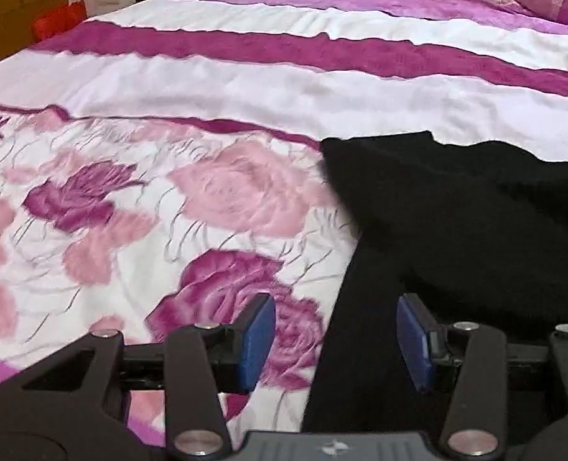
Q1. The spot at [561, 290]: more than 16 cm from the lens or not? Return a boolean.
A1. True

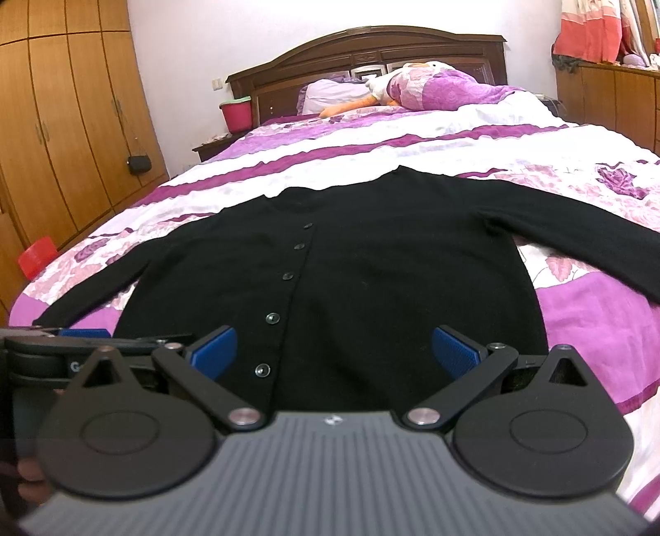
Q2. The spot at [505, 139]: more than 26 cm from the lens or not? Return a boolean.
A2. True

